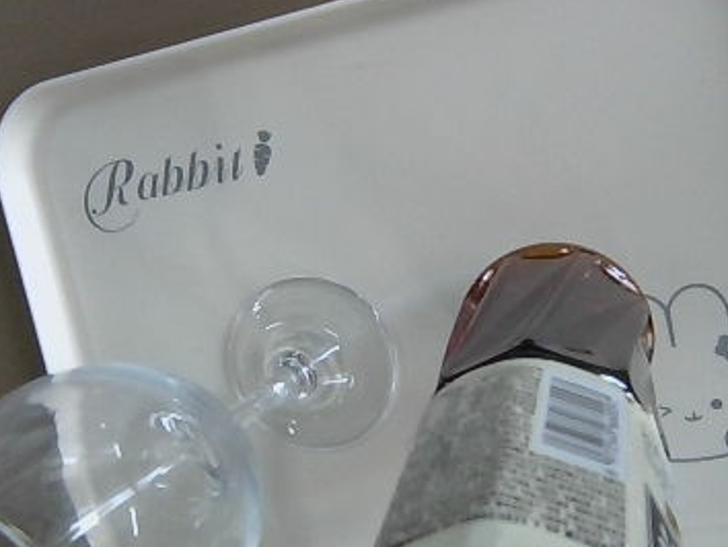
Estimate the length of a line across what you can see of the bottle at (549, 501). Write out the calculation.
Real size ≈ 5.0 cm
Edge pixels: (389, 501), (675, 501)
Apparent size = 675 − 389 = 286 px
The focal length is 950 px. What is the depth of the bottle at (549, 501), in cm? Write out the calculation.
Depth = focal length × real size ÷ apparent size = 950 × 5.0 ÷ 286 = 16.6 cm
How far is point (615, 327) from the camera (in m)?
0.227
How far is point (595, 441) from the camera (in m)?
0.170
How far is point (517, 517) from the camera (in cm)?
14.6
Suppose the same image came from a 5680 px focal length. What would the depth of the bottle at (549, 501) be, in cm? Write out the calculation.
Depth = focal length × real size ÷ apparent size = 5680 × 5.0 ÷ 286 = 99.3 cm
